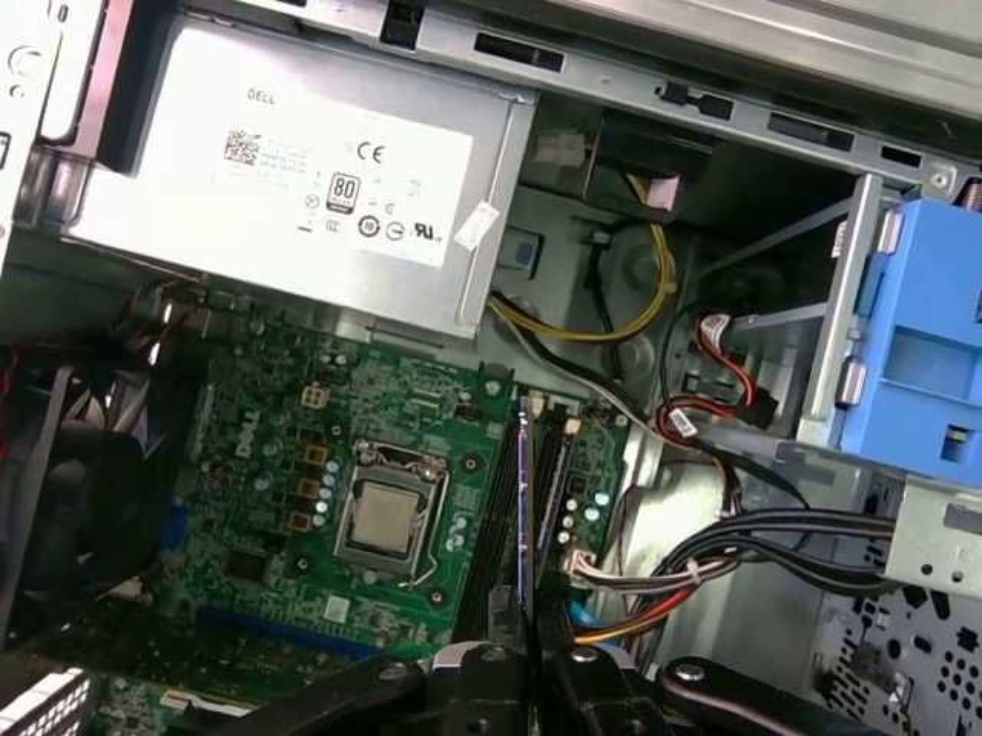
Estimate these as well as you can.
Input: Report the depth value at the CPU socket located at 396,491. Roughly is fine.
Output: About 13in.
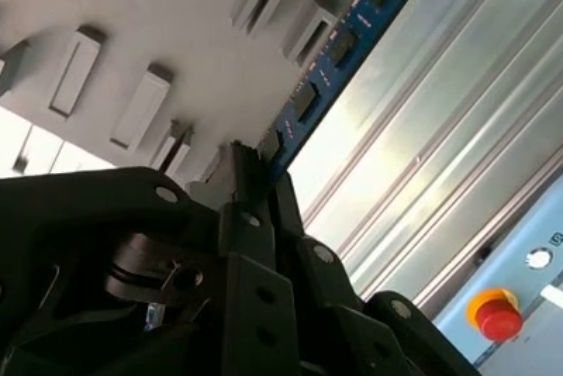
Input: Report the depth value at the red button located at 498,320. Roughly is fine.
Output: About 15in.
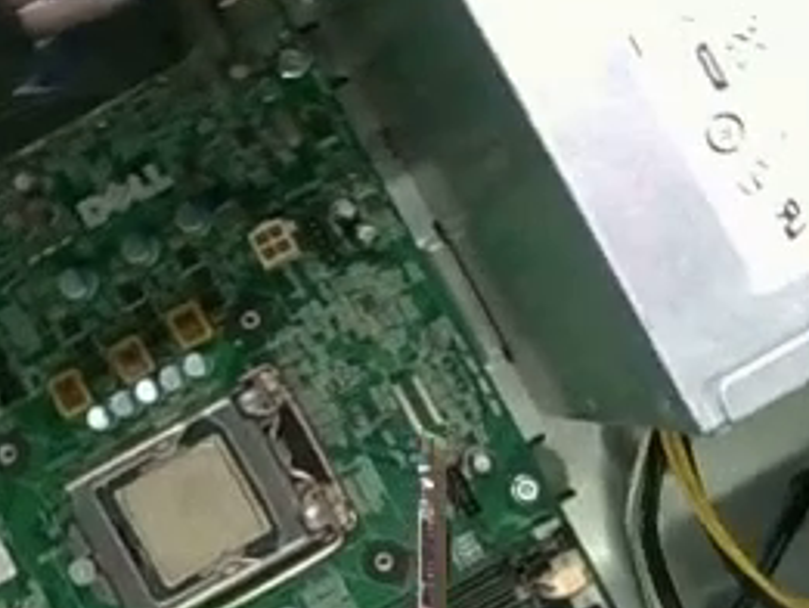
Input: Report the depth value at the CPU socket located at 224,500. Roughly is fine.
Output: About 13in.
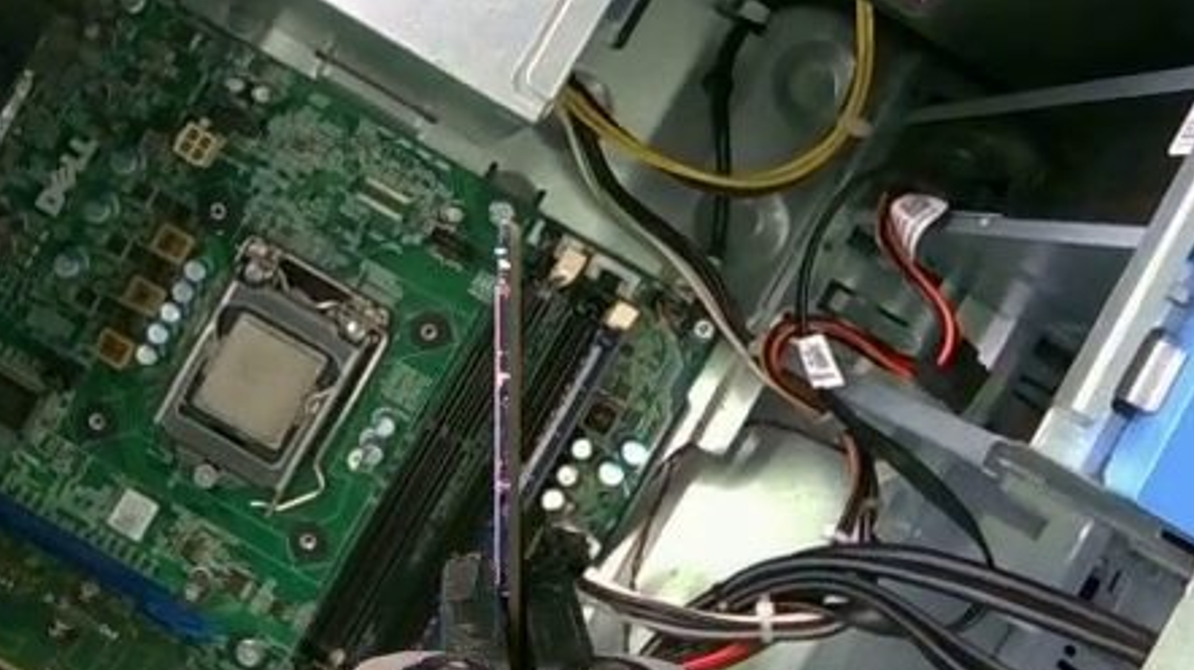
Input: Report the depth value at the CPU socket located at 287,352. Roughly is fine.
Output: About 13in.
